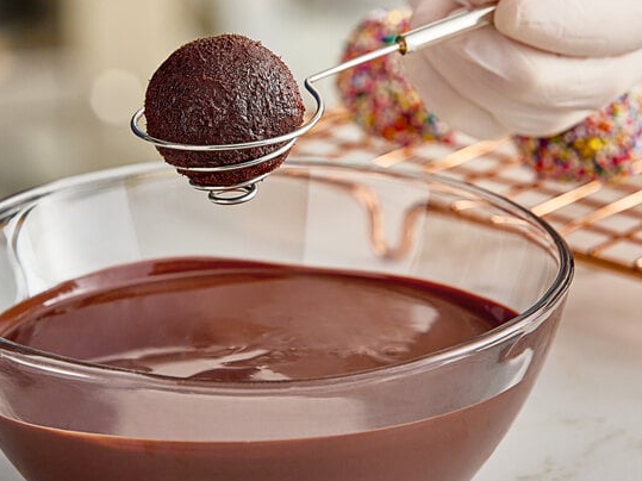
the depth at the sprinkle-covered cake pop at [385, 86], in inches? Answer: 22.1 in
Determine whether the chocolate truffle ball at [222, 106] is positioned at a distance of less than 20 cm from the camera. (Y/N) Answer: N
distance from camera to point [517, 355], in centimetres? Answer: 35.2 cm
